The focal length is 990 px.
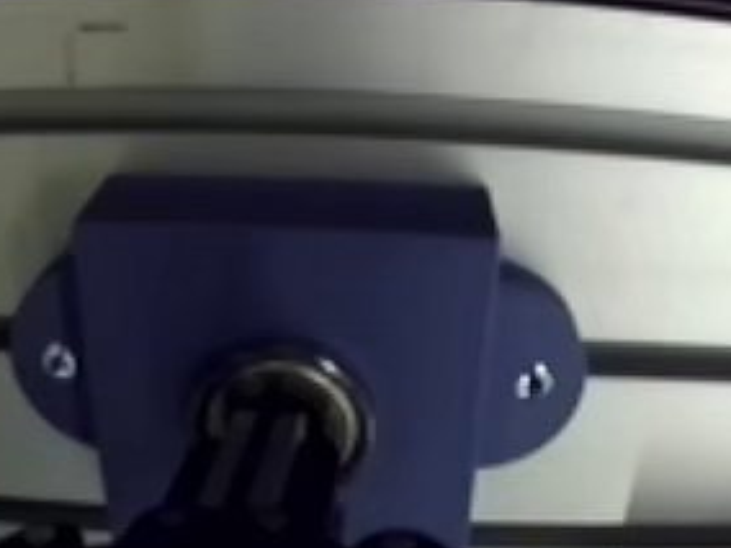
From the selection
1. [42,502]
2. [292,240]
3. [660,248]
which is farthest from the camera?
[42,502]

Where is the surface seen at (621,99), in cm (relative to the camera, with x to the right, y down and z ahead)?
(4.8, -3.3, 18.0)

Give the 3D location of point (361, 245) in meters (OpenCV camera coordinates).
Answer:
(-0.001, -0.005, 0.170)

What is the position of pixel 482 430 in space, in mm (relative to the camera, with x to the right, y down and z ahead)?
(24, 32, 198)

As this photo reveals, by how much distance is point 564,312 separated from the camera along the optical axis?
0.190 metres

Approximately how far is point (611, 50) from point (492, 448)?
0.084 m

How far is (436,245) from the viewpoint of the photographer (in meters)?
0.169

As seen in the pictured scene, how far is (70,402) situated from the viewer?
0.657 feet

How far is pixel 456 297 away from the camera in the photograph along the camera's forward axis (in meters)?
0.173

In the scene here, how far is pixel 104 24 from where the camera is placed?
0.177 m

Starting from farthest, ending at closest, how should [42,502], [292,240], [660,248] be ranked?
[42,502], [660,248], [292,240]

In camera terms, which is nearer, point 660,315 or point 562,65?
point 562,65

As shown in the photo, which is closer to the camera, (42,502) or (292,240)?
(292,240)

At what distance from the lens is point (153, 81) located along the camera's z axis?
0.182 metres

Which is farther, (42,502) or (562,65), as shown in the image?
(42,502)

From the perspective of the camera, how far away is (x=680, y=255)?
194 mm

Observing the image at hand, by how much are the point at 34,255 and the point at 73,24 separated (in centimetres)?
5.0

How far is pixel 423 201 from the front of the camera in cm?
18.1

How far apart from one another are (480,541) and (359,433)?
0.070 m

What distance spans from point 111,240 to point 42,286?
0.102 ft

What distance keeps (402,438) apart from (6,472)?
0.335ft

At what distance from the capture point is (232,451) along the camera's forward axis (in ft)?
0.523

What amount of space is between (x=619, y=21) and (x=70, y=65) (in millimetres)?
103
